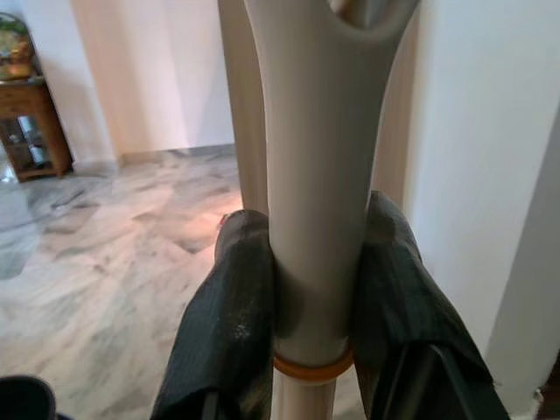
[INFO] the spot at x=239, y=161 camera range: 0.89 meters
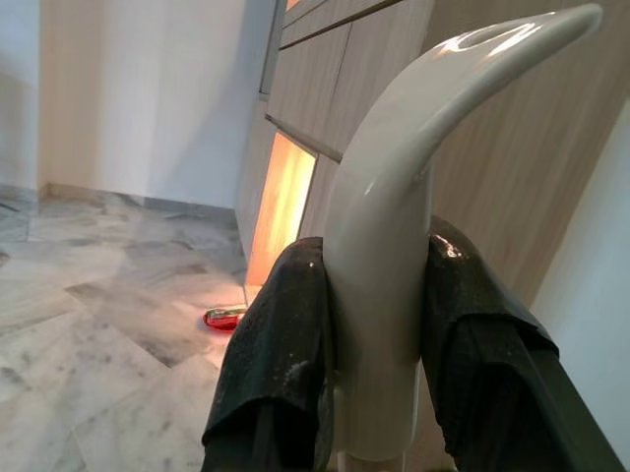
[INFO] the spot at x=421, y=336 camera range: 0.08 meters
